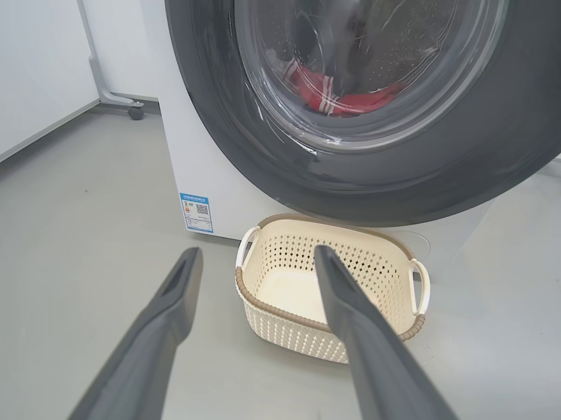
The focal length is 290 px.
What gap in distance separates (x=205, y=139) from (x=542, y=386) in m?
0.726

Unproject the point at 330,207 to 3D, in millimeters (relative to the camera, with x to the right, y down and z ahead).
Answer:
(73, -3, 427)

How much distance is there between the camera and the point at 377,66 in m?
0.458

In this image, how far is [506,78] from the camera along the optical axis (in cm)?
35.0

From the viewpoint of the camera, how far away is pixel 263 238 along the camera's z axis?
20.93 inches

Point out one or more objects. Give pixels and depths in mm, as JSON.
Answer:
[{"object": "basket", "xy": [283, 315], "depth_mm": 377}, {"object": "blue label", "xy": [196, 213], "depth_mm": 618}]

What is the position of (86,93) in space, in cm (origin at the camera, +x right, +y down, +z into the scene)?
(-72.8, -44.3, 102.4)

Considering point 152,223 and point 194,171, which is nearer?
point 194,171

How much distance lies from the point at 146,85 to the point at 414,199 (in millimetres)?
1095

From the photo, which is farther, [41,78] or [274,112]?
[41,78]

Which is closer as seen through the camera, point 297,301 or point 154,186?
point 297,301

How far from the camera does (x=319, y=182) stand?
18.40 inches

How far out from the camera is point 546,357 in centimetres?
53.9

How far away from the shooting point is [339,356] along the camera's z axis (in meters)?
0.449

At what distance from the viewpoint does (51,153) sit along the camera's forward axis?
0.893 meters

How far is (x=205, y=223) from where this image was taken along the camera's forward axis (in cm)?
63.2

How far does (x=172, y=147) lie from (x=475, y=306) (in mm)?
692

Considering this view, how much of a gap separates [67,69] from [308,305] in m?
1.093
